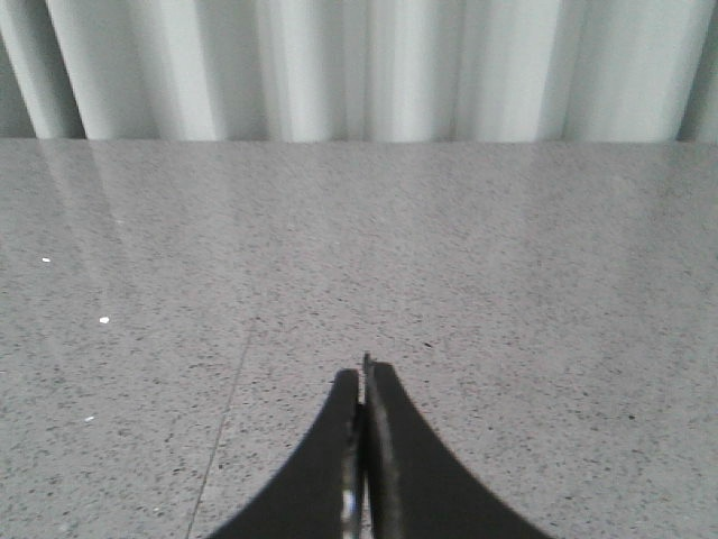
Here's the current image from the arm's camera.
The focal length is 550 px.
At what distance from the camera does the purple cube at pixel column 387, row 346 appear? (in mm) not visible
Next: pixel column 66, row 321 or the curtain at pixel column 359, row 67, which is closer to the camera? pixel column 66, row 321
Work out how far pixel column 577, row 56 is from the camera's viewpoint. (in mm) 642
